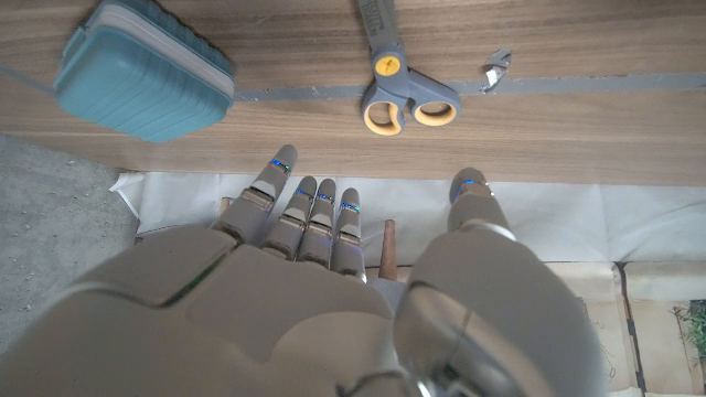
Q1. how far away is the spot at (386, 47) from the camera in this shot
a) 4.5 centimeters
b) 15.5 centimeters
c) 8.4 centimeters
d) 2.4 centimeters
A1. b

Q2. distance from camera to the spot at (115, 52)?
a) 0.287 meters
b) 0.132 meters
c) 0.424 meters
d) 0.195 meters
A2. b

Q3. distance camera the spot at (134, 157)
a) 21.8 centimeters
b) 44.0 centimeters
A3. b

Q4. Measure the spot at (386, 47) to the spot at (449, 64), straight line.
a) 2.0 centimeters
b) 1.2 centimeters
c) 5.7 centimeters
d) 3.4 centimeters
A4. c

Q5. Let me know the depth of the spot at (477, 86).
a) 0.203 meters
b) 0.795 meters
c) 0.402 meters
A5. a

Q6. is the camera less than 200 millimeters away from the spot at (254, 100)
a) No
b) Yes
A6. a

